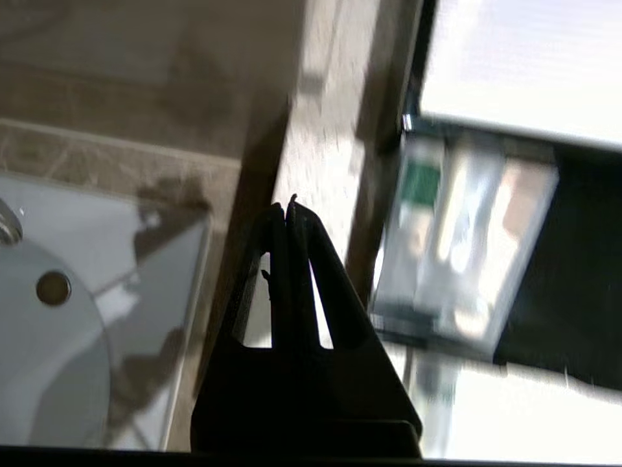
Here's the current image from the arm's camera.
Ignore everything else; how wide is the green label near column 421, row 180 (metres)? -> Probably around 0.026 metres.
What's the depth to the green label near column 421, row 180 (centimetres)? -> Approximately 31.8 centimetres.
